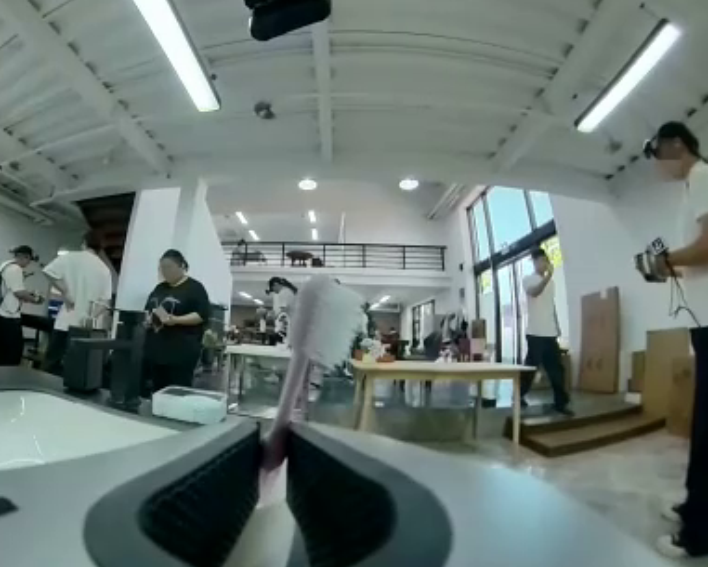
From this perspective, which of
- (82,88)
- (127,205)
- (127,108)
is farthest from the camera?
(127,205)

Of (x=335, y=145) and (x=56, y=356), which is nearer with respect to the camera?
(x=56, y=356)

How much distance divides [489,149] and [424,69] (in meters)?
1.38

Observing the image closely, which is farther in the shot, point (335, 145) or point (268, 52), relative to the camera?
point (335, 145)

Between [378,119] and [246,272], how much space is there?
2.23 meters

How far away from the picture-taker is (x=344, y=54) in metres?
1.61

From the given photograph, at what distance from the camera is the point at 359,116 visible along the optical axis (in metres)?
2.22

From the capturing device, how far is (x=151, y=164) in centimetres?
208.4

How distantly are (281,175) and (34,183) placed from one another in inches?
118.62

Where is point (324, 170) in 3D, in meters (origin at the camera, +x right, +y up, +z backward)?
(-0.248, 1.076, -2.569)

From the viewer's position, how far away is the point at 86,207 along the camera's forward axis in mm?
2366

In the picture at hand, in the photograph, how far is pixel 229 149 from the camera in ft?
7.58

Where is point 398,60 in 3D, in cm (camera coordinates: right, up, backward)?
(39.3, 153.5, -172.3)

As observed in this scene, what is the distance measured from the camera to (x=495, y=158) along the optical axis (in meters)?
2.88

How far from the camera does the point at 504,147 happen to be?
275.9cm

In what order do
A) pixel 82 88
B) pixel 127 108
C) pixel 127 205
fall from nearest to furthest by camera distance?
pixel 82 88, pixel 127 108, pixel 127 205

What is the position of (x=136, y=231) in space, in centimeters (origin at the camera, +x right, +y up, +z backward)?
(-213.3, 54.9, -222.5)

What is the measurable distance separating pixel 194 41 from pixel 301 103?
0.92 metres

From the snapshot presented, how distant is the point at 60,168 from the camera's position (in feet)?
5.95

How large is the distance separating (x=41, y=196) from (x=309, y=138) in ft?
11.13

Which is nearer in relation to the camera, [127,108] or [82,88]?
[82,88]

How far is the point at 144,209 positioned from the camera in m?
2.28

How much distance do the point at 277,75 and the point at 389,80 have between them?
0.82 meters
